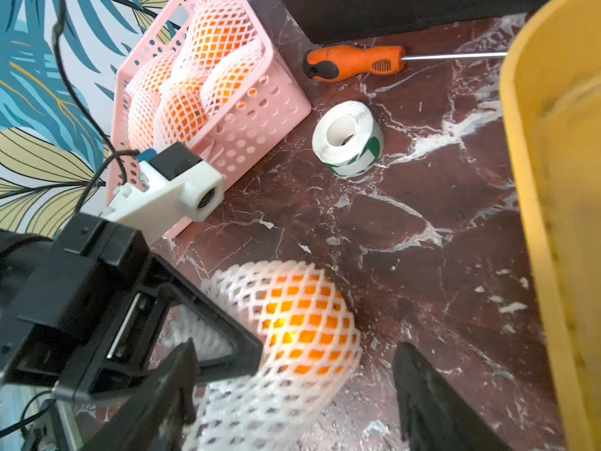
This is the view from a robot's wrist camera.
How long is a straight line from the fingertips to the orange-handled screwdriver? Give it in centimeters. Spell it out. Twenty-four centimetres.
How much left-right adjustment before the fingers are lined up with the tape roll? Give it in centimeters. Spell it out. Right by four centimetres.
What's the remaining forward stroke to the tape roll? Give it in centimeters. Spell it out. Seventeen centimetres.
